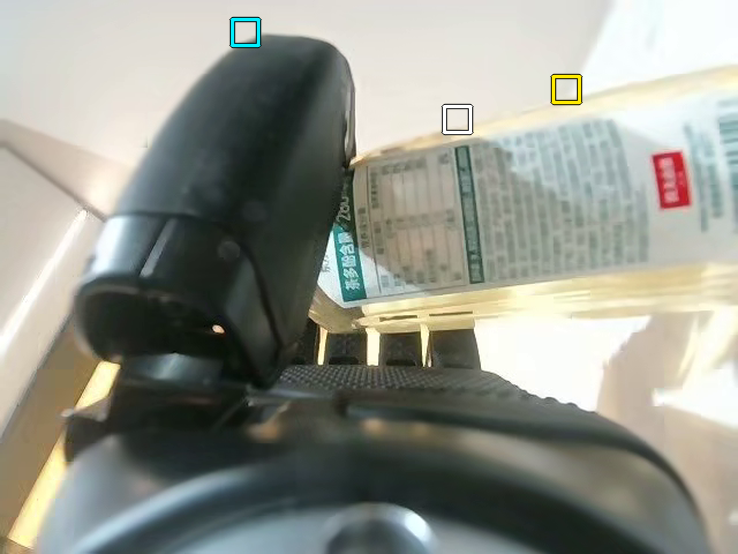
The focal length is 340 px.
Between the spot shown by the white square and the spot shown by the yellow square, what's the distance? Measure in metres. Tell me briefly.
About 0.08 meters.
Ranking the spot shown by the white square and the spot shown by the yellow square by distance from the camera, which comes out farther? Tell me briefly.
My answer is the spot shown by the white square.
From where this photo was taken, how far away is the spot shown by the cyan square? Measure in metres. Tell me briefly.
Depth: 0.29 meters.
